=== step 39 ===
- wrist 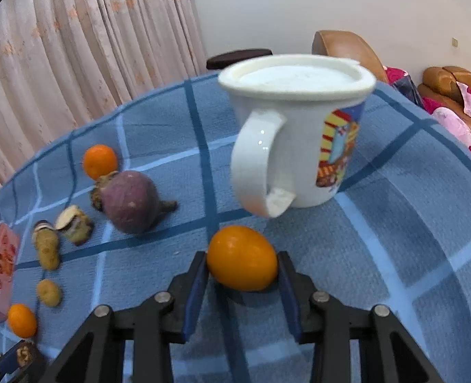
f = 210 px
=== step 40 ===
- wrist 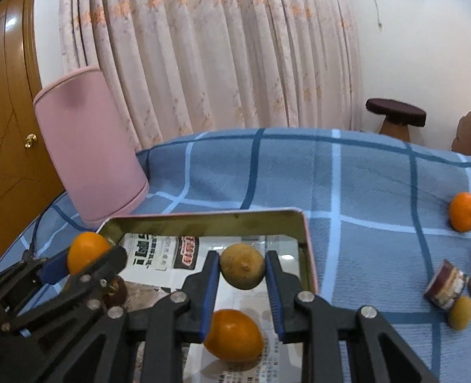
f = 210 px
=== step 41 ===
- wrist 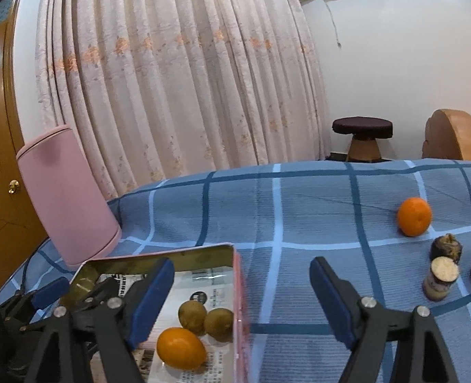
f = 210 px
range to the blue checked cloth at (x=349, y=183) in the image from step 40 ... 22.0 centimetres
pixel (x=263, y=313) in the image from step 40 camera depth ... 13.7 centimetres
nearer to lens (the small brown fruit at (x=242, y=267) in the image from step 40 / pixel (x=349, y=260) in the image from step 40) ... The small brown fruit at (x=242, y=267) in the image from step 40
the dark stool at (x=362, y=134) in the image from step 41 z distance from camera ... 162.0 centimetres
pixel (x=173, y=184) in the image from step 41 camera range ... 34.4 centimetres
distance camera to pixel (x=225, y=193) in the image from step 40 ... 27.5 centimetres
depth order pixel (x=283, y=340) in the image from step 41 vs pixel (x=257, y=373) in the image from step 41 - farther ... Pixel (x=283, y=340) in the image from step 41
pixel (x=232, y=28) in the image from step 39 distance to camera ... 180.0 centimetres
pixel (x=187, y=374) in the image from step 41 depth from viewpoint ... 11.6 centimetres
